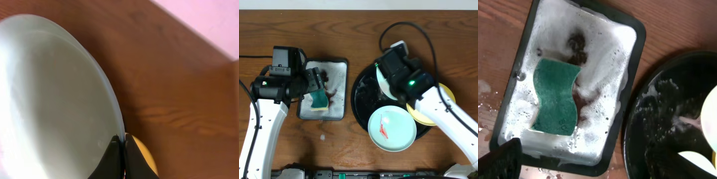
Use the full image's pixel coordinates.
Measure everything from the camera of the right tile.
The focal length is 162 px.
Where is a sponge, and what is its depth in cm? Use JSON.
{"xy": [554, 97], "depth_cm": 25.1}
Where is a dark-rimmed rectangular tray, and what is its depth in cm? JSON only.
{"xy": [572, 168], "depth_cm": 26.5}
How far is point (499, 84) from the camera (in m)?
0.258
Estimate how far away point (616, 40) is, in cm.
28.9
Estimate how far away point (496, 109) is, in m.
0.259
